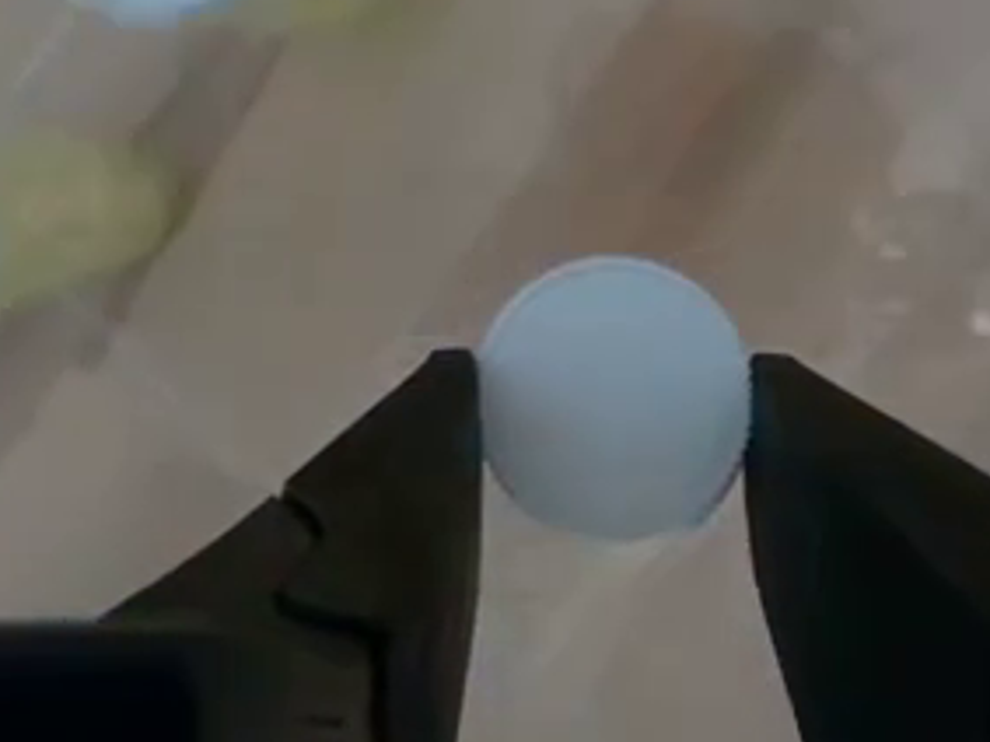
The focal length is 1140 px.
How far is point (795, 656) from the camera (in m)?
0.089
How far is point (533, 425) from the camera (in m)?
0.105
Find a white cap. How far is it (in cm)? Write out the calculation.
Pixel: (610, 393)
Endpoints: (612, 257), (612, 540)
Apparent span = 540 - 257 = 283 px
Physical span ≈ 2.6 cm
Depth = focal length × physical span / apparent span = 1140 × 2.6 / 283 = 10.5 cm
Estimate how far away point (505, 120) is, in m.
0.183
